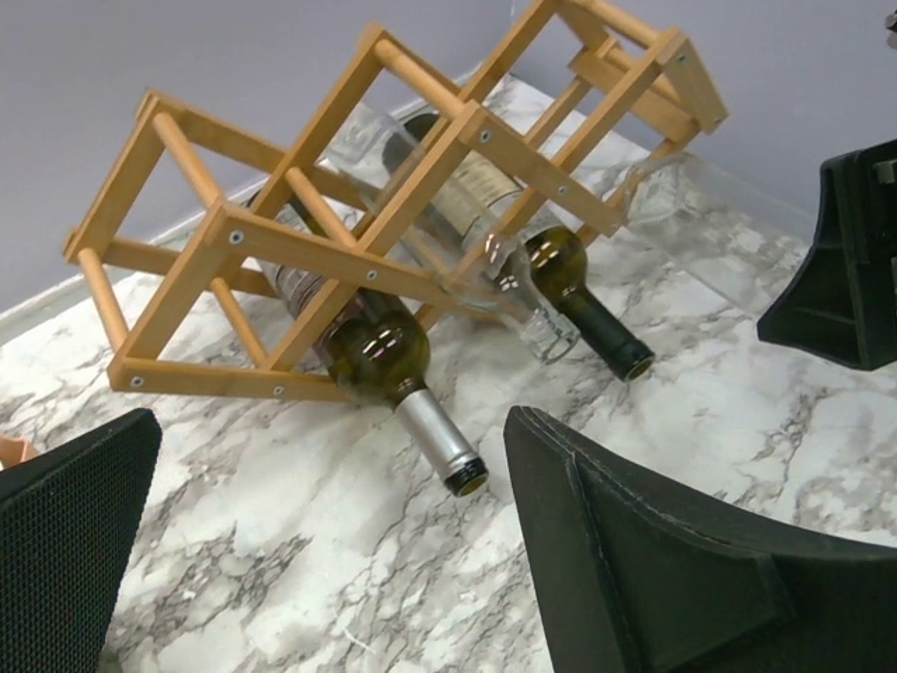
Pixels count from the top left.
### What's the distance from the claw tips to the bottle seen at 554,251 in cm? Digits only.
35.3

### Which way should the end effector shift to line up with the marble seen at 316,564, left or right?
left

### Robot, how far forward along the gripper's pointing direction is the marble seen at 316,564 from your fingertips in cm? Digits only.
7.5

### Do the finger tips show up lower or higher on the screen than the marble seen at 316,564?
higher

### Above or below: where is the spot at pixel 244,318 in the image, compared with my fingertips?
above

